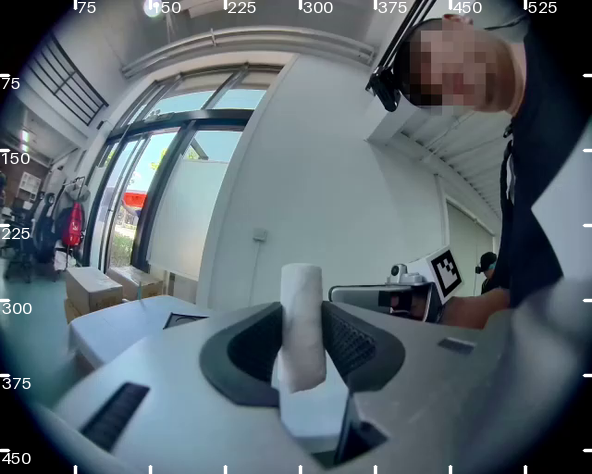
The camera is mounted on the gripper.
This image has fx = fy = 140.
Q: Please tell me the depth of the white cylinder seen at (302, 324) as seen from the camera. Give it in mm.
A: 89 mm.
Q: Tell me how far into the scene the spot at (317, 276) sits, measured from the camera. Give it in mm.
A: 103 mm.
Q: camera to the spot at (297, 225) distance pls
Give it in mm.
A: 959 mm.
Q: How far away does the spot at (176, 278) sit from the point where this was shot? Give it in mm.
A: 1336 mm.
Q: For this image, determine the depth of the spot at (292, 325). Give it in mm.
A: 90 mm.
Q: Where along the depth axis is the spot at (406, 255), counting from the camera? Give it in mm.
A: 1017 mm.
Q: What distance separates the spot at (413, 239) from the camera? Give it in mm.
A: 1048 mm.
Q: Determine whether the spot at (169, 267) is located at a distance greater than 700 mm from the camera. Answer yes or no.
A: Yes.
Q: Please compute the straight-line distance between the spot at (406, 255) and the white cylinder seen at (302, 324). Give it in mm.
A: 1318 mm.
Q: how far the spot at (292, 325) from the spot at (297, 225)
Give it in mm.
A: 880 mm.
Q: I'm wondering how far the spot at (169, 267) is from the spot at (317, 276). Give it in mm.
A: 1686 mm.
